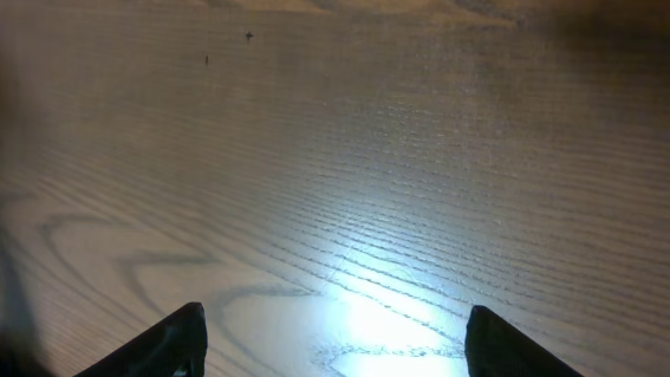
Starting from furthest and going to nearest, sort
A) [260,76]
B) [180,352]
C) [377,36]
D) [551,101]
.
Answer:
1. [260,76]
2. [377,36]
3. [551,101]
4. [180,352]

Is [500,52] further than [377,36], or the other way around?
[377,36]

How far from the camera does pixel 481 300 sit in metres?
0.22

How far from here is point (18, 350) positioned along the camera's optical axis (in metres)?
0.41

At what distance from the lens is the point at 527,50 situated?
193mm

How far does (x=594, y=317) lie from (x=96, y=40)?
1.291ft

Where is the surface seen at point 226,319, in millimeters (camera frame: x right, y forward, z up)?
(-83, 292, -101)

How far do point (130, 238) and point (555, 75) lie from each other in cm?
32.7

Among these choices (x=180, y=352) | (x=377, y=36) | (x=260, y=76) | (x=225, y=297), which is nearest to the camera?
(x=180, y=352)

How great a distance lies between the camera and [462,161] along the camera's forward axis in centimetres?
21.1

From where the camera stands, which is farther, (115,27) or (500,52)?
(115,27)

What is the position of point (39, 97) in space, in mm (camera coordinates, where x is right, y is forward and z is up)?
(-267, 346, 82)

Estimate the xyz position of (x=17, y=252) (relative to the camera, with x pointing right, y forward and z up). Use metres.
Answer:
(-0.327, 0.391, -0.066)

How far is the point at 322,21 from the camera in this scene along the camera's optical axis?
233 millimetres

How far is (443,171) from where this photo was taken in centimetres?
21.6

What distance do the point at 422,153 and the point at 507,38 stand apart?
0.07 metres

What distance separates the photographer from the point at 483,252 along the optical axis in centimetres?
21.3

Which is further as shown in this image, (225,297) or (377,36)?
(225,297)

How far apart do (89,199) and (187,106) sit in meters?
0.14

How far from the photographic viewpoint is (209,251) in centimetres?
29.0

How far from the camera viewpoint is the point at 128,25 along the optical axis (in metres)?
0.29

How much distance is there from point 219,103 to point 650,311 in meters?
0.28

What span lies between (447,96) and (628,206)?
0.340 feet
